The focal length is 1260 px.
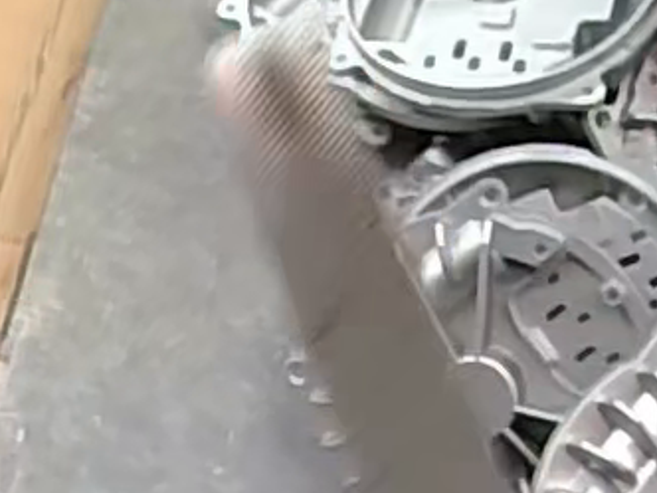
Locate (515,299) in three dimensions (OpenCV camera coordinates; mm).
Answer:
(57, 16, 383)

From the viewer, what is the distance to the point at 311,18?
0.504 m

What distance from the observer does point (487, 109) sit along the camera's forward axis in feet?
1.304

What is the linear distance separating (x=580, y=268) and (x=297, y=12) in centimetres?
18.4

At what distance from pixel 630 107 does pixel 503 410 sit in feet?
0.360

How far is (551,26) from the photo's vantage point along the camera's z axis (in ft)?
1.325

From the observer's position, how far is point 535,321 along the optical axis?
0.382 metres

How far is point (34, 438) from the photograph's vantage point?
435 millimetres

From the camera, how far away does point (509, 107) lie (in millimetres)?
395

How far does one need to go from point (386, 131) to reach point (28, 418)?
164mm

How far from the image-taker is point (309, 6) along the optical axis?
1.659ft

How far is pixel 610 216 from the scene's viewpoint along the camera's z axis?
0.388 meters

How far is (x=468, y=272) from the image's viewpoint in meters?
0.377

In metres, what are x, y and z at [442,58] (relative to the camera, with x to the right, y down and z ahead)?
(0.037, -0.061, 0.408)

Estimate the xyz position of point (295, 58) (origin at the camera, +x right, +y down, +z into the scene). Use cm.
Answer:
(-0.5, -2.8, 18.6)
